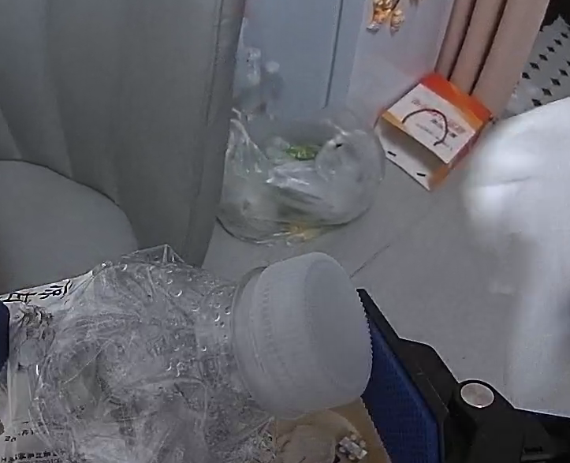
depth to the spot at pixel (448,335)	964 mm
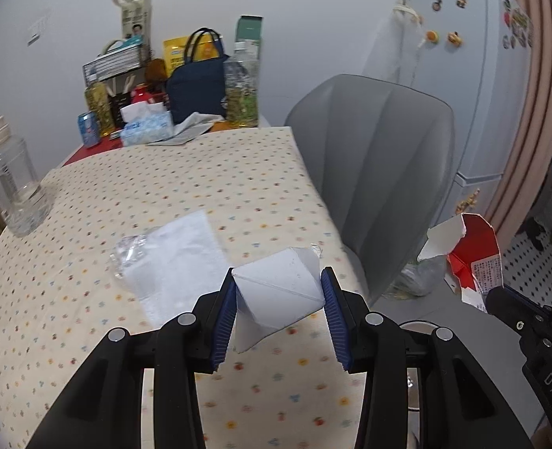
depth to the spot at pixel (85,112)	746 mm
